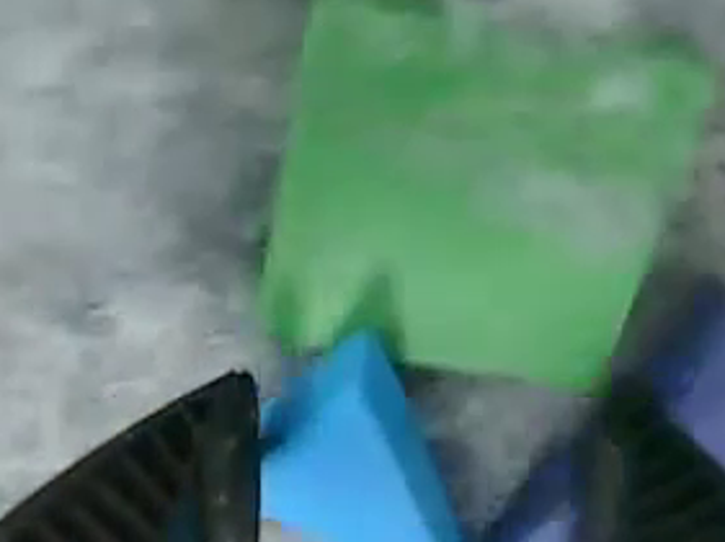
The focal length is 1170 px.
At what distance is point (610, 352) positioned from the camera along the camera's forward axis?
0.407 feet

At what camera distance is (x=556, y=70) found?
0.107 meters

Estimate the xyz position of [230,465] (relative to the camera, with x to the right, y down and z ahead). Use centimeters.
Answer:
(-1.3, 1.9, 11.3)

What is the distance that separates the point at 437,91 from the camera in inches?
4.24

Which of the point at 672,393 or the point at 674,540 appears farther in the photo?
the point at 672,393

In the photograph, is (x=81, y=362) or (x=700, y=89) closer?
(x=700, y=89)

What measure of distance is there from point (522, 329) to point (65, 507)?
4.9cm

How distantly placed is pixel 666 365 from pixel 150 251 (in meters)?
0.057

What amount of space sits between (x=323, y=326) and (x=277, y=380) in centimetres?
1.3

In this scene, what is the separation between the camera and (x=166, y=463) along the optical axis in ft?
0.363

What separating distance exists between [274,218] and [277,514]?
0.036m

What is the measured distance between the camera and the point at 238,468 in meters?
0.114

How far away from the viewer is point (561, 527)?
133 mm

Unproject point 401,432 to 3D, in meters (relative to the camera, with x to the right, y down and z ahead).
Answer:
(0.004, 0.017, 0.124)

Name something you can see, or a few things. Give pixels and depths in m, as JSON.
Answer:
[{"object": "green square", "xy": [491, 197], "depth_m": 0.114}, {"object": "light blue triangle", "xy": [354, 471], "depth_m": 0.124}]

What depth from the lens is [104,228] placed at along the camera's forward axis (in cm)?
12.0

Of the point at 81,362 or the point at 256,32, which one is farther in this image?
the point at 81,362

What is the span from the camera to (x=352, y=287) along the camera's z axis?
4.70 inches
